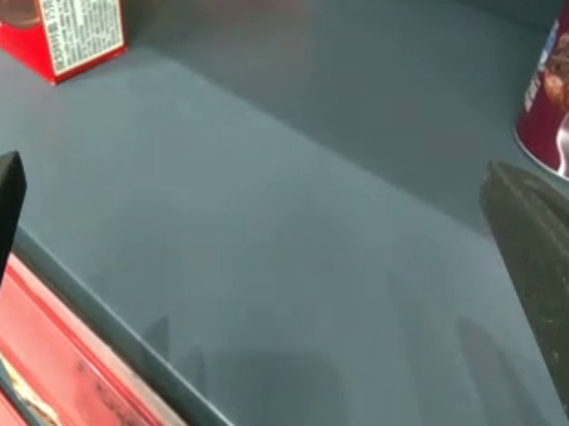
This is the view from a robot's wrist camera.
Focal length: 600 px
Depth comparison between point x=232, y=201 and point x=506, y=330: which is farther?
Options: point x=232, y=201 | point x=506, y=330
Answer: point x=232, y=201
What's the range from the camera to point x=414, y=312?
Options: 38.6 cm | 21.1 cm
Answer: 21.1 cm
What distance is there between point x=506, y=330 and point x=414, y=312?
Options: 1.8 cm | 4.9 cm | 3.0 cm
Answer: 3.0 cm
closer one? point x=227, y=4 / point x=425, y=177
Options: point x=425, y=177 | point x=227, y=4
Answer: point x=425, y=177
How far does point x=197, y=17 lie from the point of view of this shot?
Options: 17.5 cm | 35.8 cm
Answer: 35.8 cm
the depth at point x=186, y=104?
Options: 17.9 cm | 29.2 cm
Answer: 29.2 cm
